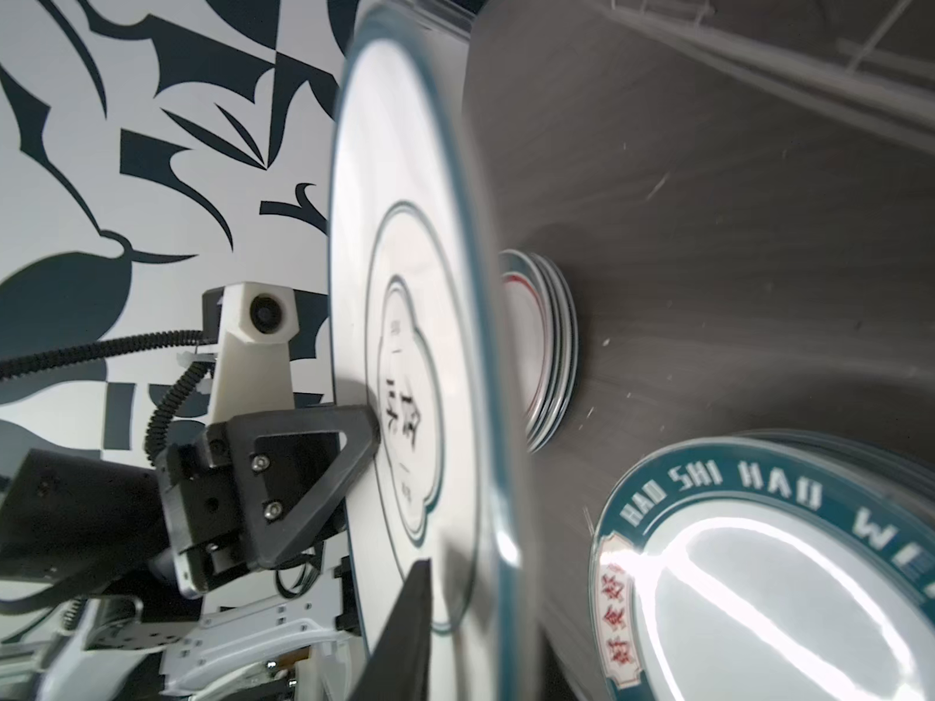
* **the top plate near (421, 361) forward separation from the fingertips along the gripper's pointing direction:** 4.2 cm
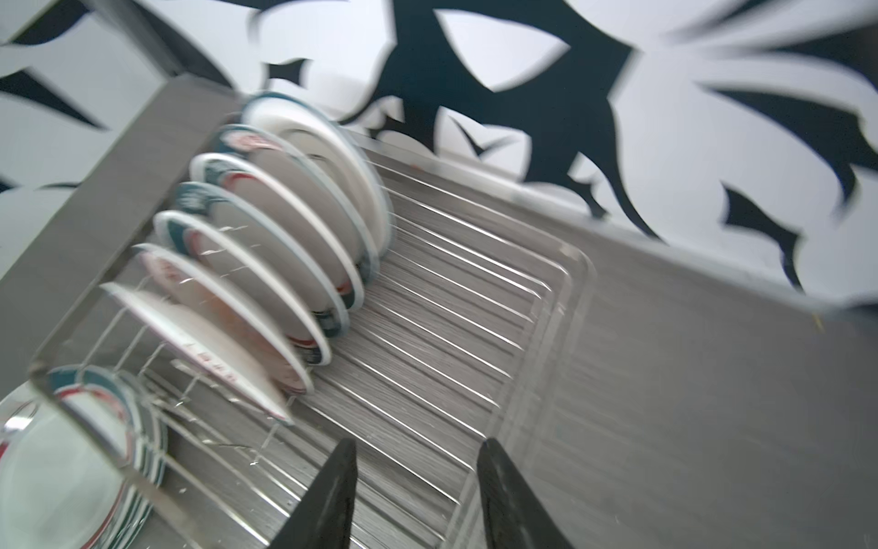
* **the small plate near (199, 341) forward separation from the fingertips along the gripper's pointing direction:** 11.2 cm
